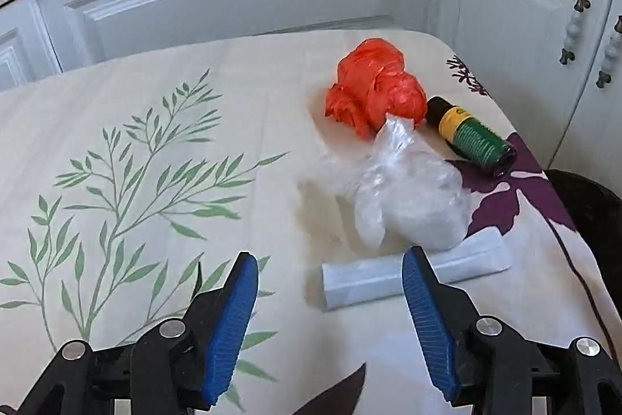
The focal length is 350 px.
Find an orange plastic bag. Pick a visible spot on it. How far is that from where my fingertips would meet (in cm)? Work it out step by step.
Where the fingertips would meet: at (328, 264), depth ≈ 13.1 cm
Orange plastic bag: at (374, 86), depth ≈ 20.4 cm
Forward = object depth - fingertip depth = 20.4 - 13.1 = 7.3 cm
Right of the fingertips ≈ 2.7 cm
Down from the fingertips ≈ -8.6 cm
Distance = √(forward² + right² + down²) = √(7.3² + 2.7² + (-8.6)²) = 11.6 cm
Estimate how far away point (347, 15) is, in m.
0.658
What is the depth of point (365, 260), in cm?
15.5
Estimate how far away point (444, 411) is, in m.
0.109
